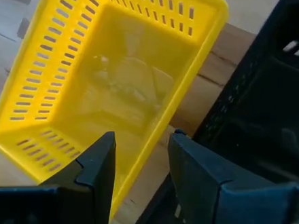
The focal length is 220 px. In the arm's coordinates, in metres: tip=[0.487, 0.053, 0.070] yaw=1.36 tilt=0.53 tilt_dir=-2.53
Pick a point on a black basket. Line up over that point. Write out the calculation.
Black basket: at (281, 102)
Going straight down, the gripper lands at: (154, 134)
Gap right in the picture: about 0.074 m
Gap up in the picture: about 0.019 m
Picture right, in the arm's axes = (cos(yaw), sin(yaw)) = (cos(1.36), sin(1.36)) = (0.209, 0.978)
Picture up, in the arm's axes = (-sin(yaw), cos(yaw)) = (-0.978, 0.209)
Move = gap right * picture right + gap up * picture up = 0.074 * (0.209, 0.978) + 0.019 * (-0.978, 0.209) = (-0.003, 0.076) m
New position = tip + move = (0.487, 0.053) + (-0.003, 0.076) = (0.484, 0.129) m
Distance to move = sqrt((-0.003)^2 + 0.076^2) = 0.076 m
Lined up already (within 0.02 m)? 0.076 >= 0.02, so no
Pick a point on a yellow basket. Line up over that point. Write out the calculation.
Yellow basket: at (118, 75)
Going straight down, the gripper lands at: (154, 134)
Gap right in the picture: about -0.046 m
Gap up in the picture: about 0.041 m
Picture right, in the arm's axes = (cos(yaw), sin(yaw)) = (cos(1.36), sin(1.36)) = (0.209, 0.978)
Picture up, in the arm's axes = (-sin(yaw), cos(yaw)) = (-0.978, 0.209)
Move = gap right * picture right + gap up * picture up = -0.046 * (0.209, 0.978) + 0.041 * (-0.978, 0.209) = (-0.050, -0.036) m
New position = tip + move = (0.487, 0.053) + (-0.050, -0.036) = (0.437, 0.017) m
Distance to move = sqrt((-0.050)^2 + (-0.036)^2) = 0.062 m
Lined up already (within 0.02 m)? 0.062 >= 0.02, so no
